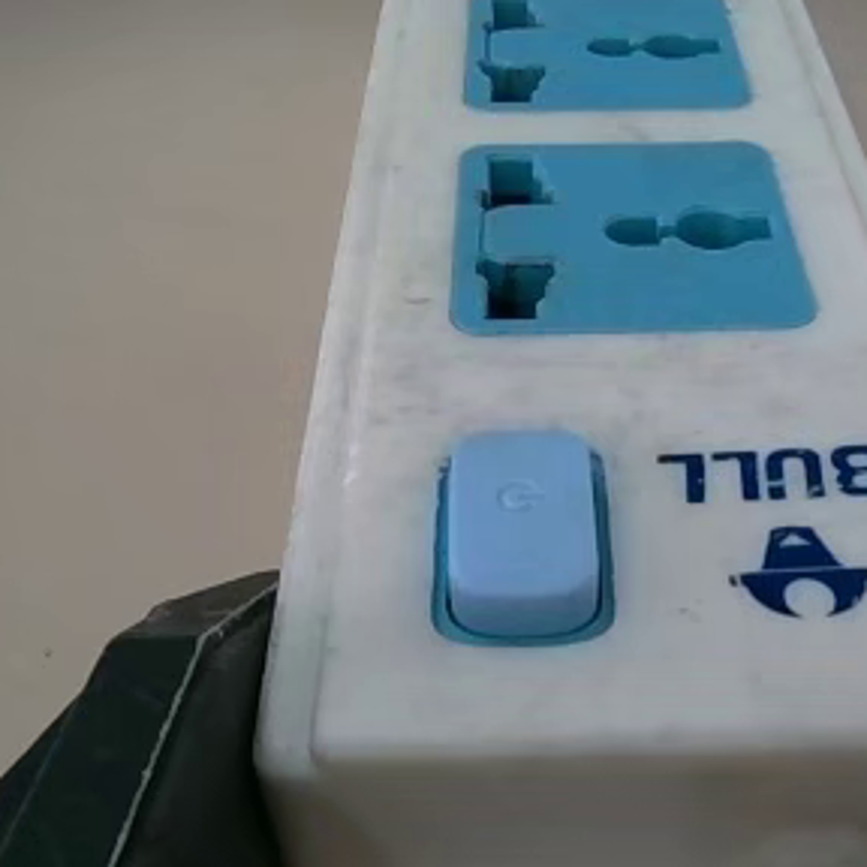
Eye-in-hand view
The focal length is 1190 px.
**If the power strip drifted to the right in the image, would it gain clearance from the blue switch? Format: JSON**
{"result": "yes"}

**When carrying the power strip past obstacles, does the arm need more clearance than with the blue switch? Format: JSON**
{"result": "yes"}

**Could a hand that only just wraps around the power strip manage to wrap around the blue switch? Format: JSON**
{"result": "yes"}

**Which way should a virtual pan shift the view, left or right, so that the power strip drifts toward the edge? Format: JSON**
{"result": "left"}

